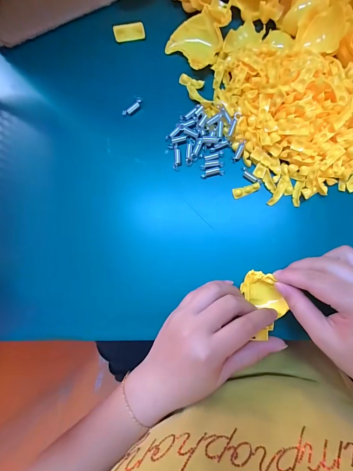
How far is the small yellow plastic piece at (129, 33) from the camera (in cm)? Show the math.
Opposite edges: (113, 35), (144, 30)
Physical size ≈ 3.6 cm
Apparent size = sqrt((144 - 113)^2 + (35 - 30)^2) = 31 px
Focal length ≈ 260 px
Distance = focal length * physical size / apparent size = 260 * 3.6 / 31 = 30.2 cm
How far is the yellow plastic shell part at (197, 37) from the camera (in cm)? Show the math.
Opposite edges: (211, 16), (187, 59)
Physical size ≈ 5.5 cm
Apparent size = sqrt((211 - 187)^2 + (59 - 16)^2) = 49 px
Distance = focal length * physical size / apparent size = 260 * 5.5 / 49 = 29.2 cm
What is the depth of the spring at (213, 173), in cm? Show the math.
Opposite edges: (200, 176), (223, 171)
Physical size ≈ 2.6 cm
Apparent size = sqrt((223 - 200)^2 + (176 - 171)^2) = 24 px
Distance = focal length * physical size / apparent size = 260 * 2.6 / 24 = 28.2 cm
